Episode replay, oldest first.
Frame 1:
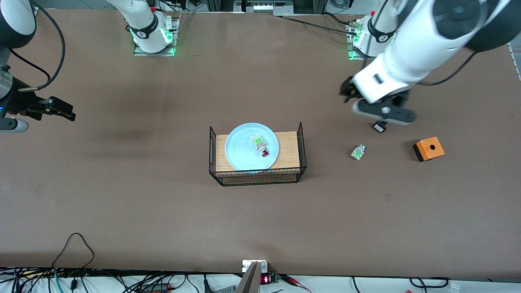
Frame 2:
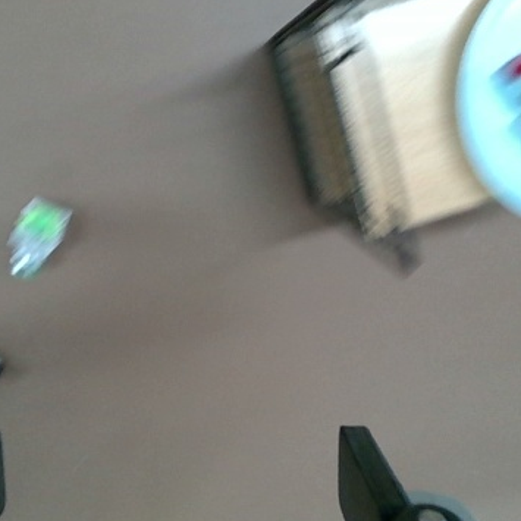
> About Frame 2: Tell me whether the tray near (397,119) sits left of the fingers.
no
